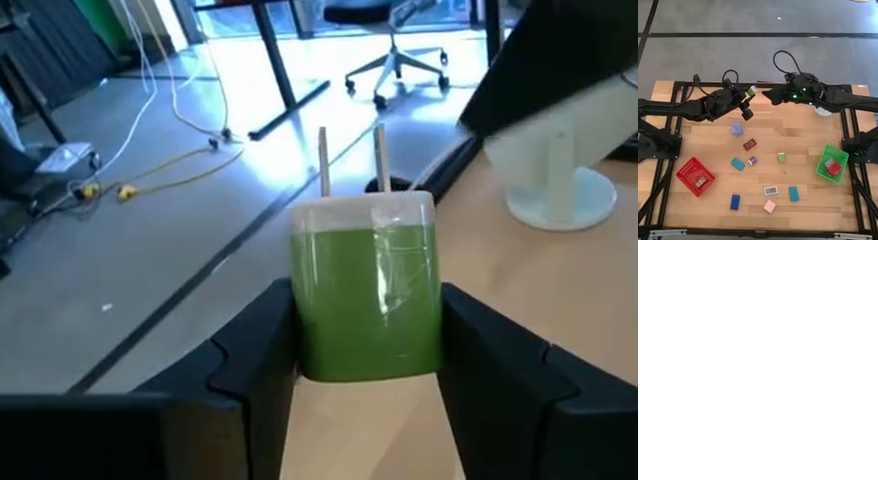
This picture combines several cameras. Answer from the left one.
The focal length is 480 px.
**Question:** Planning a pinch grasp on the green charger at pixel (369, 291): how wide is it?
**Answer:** approximately 28 mm

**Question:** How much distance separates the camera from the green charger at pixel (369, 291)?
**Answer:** approximately 87 mm

